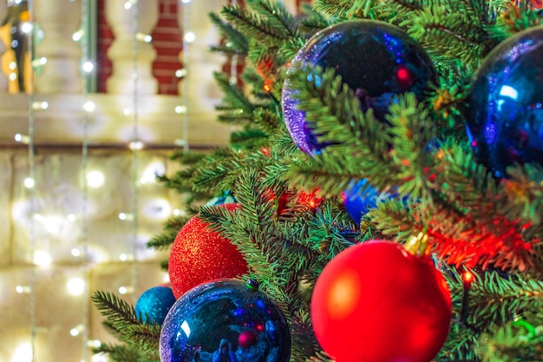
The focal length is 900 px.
Along the viewing direction, how far away is the teal blue ornament at (154, 305)? -> 0.903 m
Along the viewing direction, how far away is the small blue ball at (362, 199)? -> 0.665 m
Along the viewing direction, how far away is the large red bauble at (202, 256)? -> 0.775 m
Along the viewing direction, how far away is the christmas ornament at (360, 70)? -> 0.593 m
Along the viewing direction, how far away is pixel (441, 297)? -> 0.554 m
